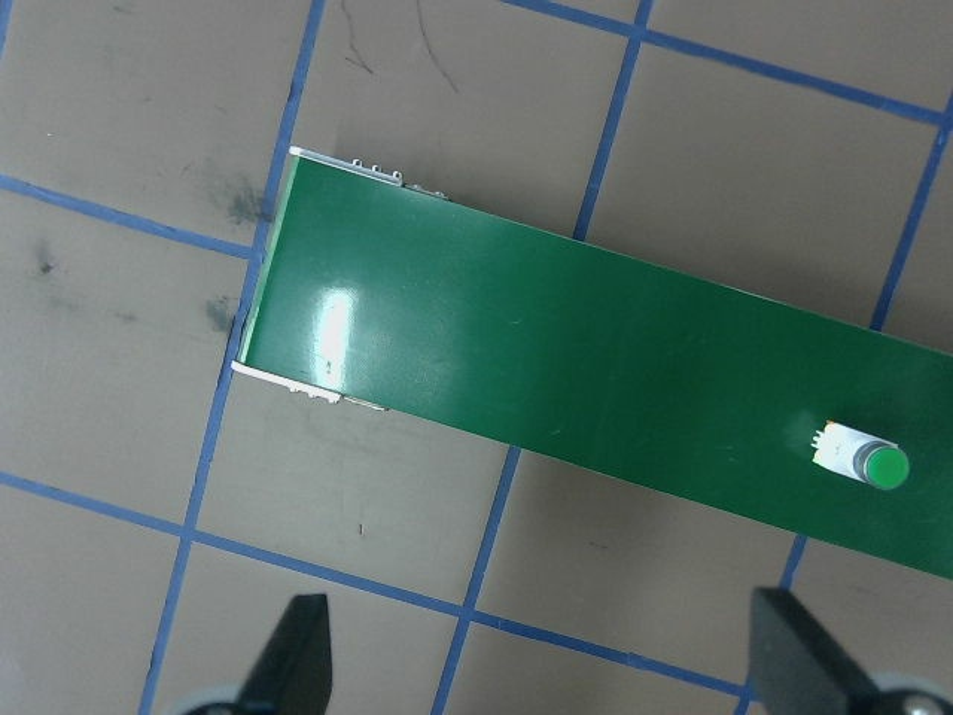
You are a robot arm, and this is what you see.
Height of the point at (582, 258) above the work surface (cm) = 7.3
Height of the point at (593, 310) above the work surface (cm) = 7.2
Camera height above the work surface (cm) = 54.5
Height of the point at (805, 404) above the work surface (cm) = 7.2
